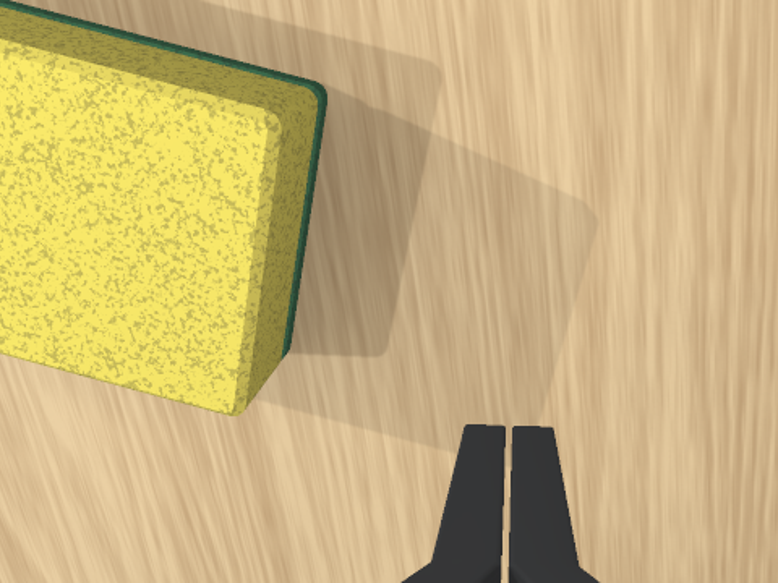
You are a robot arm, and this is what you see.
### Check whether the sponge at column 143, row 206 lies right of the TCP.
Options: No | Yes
No

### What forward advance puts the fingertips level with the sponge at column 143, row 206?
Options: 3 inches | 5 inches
3 inches

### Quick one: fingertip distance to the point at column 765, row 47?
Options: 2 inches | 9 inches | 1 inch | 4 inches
4 inches

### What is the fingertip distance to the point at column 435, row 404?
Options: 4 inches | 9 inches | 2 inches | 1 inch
4 inches

